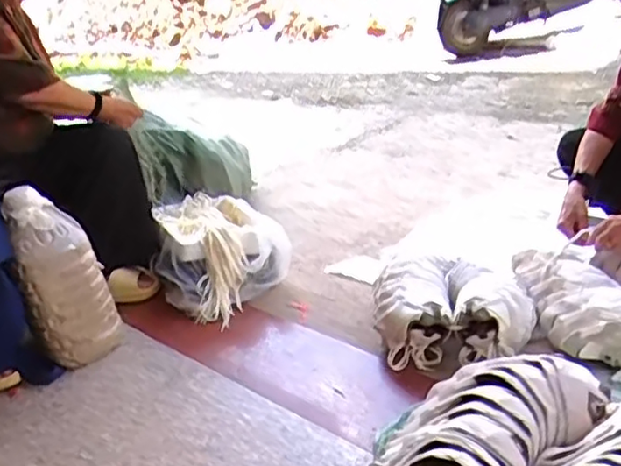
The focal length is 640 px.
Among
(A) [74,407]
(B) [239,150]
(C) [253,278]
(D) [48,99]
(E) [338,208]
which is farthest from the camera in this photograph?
(E) [338,208]

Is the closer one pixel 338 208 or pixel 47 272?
pixel 47 272

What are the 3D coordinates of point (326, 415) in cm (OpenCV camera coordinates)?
(3.1, 35.7, 124.3)

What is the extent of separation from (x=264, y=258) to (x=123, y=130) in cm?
52.1

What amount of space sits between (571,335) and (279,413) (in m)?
0.650

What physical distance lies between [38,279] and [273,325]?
0.562 metres

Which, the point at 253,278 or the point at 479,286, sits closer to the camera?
the point at 479,286

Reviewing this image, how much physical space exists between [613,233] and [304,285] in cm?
81.4

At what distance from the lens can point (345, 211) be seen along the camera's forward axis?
8.237 feet

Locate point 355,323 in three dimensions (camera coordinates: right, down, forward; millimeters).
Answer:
(110, 222, 1561)

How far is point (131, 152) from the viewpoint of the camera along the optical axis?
1689 mm

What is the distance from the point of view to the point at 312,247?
208.7 cm

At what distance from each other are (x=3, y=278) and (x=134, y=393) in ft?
1.205

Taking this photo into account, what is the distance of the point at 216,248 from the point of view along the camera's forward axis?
1633mm

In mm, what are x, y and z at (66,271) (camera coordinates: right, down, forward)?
(-537, 84, 1396)

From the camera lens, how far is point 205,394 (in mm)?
1337

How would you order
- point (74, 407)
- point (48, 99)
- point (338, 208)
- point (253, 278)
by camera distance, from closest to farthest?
point (74, 407) < point (48, 99) < point (253, 278) < point (338, 208)

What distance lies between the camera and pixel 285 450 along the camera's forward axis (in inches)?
45.96

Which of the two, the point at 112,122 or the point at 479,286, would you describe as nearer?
the point at 479,286

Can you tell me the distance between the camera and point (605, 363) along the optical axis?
1352mm

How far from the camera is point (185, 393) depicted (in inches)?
53.45

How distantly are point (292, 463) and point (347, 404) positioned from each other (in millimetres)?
185

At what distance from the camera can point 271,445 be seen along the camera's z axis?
118.4cm
